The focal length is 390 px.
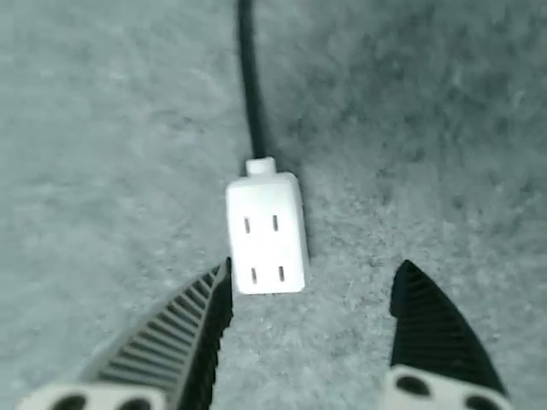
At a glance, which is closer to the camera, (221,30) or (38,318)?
(221,30)

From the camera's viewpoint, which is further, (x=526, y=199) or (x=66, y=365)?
(x=66, y=365)

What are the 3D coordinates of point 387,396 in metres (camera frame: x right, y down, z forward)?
(0.021, 0.035, 0.071)

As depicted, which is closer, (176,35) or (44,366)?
(176,35)

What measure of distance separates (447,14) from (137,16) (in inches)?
5.30

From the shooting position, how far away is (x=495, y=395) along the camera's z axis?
0.238ft

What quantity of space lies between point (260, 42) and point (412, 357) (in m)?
0.139

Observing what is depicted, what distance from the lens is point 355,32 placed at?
16.1 centimetres

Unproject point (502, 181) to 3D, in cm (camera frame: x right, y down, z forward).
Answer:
(9.4, -1.0, 15.7)

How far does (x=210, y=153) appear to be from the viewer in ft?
0.600

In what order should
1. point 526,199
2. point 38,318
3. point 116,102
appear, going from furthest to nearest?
point 38,318 → point 116,102 → point 526,199

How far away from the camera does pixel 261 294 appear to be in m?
0.184

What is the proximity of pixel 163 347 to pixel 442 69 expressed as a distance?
5.82 inches

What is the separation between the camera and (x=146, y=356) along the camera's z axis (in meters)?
0.085

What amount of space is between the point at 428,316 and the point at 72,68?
0.191 m

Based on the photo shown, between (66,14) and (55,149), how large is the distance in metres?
0.066

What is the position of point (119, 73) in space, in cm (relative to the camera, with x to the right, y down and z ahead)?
(-7.3, -6.3, 18.5)

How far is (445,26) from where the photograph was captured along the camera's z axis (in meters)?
0.157

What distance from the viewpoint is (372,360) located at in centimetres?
18.5

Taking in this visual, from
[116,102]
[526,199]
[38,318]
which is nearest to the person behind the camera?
[526,199]

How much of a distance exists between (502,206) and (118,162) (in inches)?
6.98

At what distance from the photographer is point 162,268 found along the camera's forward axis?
20.0cm

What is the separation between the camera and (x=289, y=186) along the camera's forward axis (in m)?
0.172
